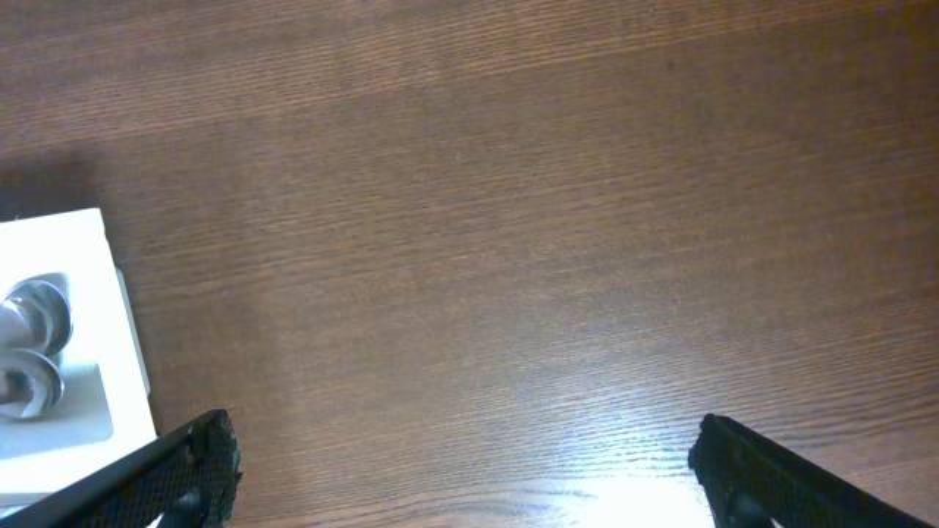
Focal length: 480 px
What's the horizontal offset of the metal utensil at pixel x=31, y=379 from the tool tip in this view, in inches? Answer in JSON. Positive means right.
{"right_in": -9.0}

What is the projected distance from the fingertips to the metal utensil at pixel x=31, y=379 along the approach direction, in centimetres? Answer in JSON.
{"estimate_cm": 12.7}

